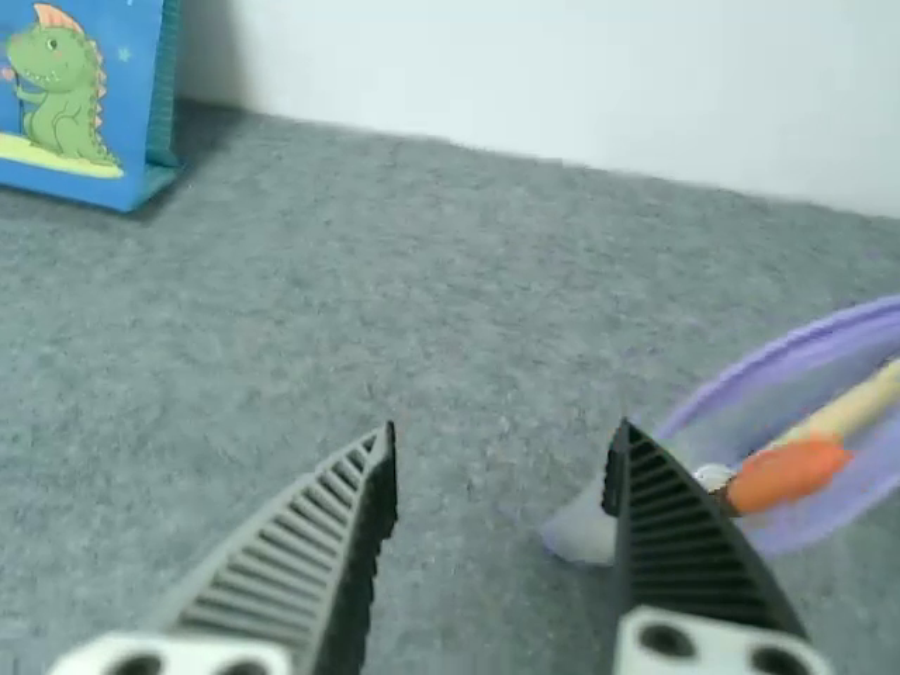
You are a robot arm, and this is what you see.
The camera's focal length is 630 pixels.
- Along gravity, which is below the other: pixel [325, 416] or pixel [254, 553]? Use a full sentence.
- Of pixel [325, 416] and pixel [254, 553], pixel [325, 416] is lower.
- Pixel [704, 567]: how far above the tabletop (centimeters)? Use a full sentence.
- Relative to the tabletop, the height of pixel [704, 567] is 24.5 centimeters.
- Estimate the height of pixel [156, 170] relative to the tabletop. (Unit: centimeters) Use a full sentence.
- Pixel [156, 170] is 2.2 centimeters above the tabletop.
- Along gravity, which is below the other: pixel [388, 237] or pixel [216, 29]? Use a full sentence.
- Of pixel [388, 237] and pixel [216, 29], pixel [388, 237] is lower.
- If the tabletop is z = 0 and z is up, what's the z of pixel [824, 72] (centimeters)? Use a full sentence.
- Measured up from the tabletop, pixel [824, 72] is at 10.8 centimeters.
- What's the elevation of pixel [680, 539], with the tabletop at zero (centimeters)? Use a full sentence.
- Pixel [680, 539] is 24.1 centimeters above the tabletop.
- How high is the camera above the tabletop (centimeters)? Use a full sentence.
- The camera is 33.2 centimeters above the tabletop.
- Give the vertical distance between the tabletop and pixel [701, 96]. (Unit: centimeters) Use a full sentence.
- Pixel [701, 96] is 7.4 centimeters above the tabletop.
